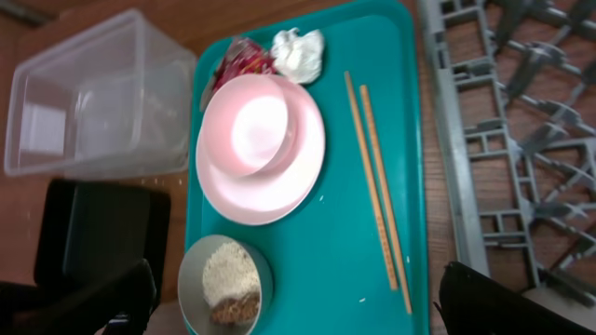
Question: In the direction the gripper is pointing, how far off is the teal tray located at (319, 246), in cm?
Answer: Roughly 20.3 cm ahead of the tips.

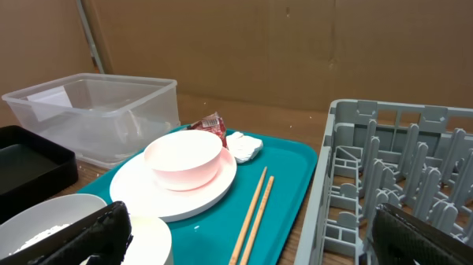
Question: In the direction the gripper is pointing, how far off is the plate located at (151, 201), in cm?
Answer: Roughly 20.7 cm ahead of the tips.

